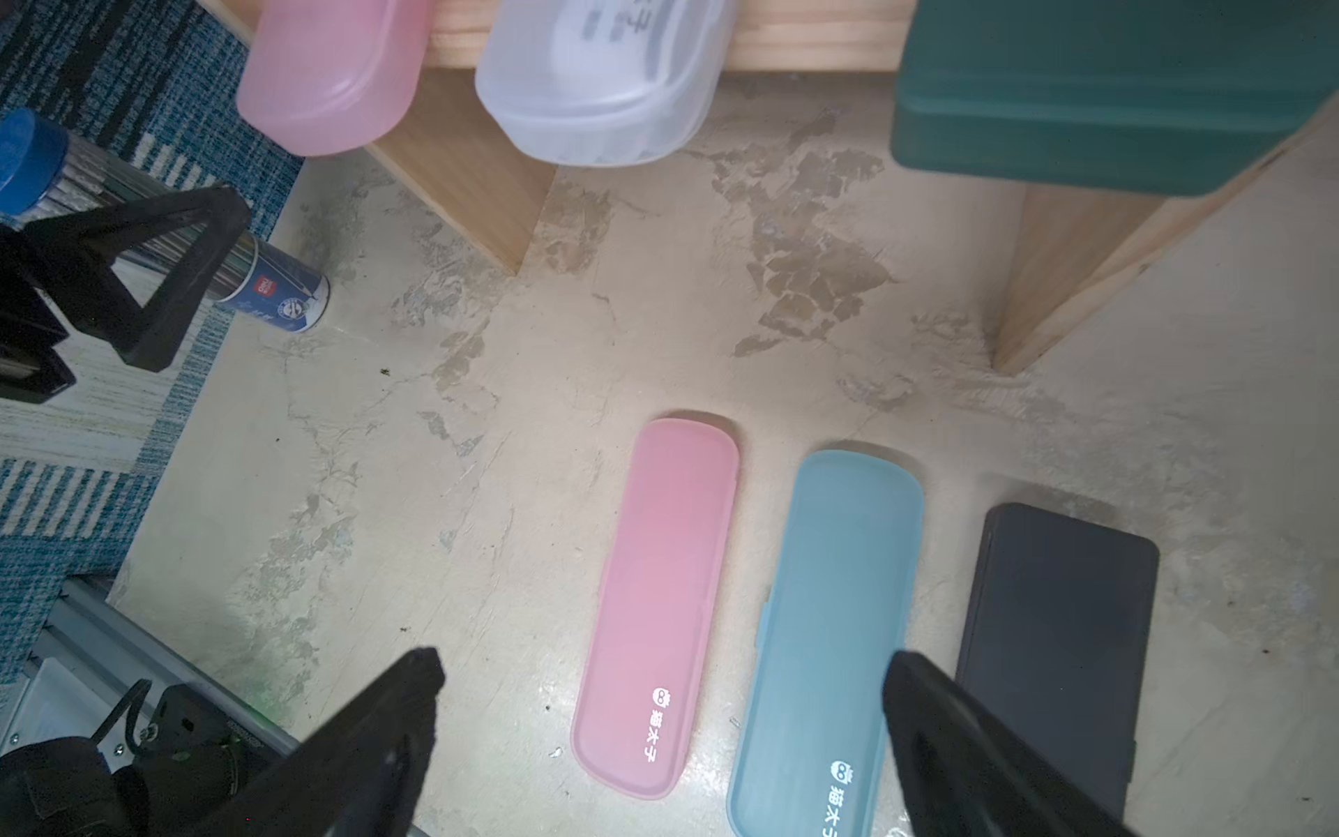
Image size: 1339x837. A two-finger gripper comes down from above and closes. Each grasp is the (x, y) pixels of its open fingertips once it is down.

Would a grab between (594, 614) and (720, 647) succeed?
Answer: Yes

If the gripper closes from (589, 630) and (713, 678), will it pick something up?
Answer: Yes

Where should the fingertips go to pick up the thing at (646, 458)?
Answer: [[596, 605], [724, 626]]

